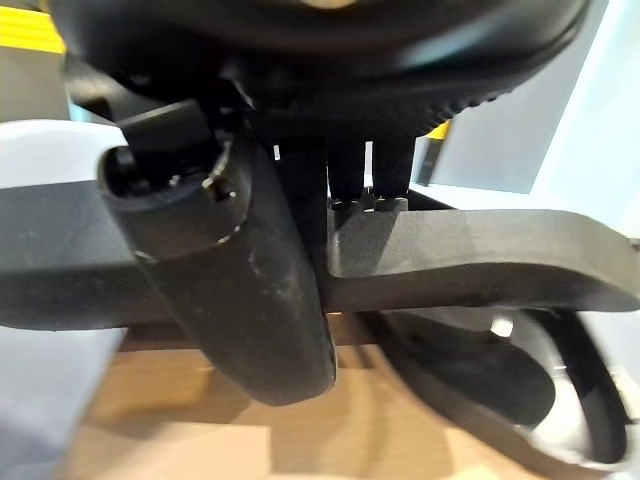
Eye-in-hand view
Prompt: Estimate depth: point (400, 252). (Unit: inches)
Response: Roughly 3.5 inches from the viewpoint.

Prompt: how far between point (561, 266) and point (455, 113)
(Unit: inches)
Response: Close to 2.5 inches.

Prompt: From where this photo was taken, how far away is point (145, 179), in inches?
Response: I'd estimate 2.1 inches.

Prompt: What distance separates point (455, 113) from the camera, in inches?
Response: About 2.5 inches from the camera.

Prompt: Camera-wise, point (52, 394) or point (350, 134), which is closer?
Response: Point (350, 134) is nearer.

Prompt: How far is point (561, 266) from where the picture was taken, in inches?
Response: Depth: 3.6 inches.

